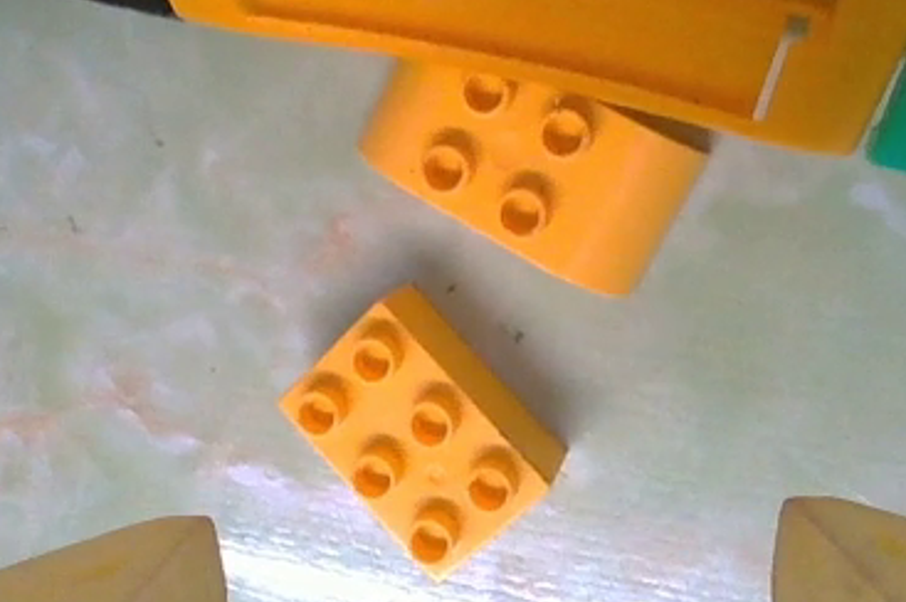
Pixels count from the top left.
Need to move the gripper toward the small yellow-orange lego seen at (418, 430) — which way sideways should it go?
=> left
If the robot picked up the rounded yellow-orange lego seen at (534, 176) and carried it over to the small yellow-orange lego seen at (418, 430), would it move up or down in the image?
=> down
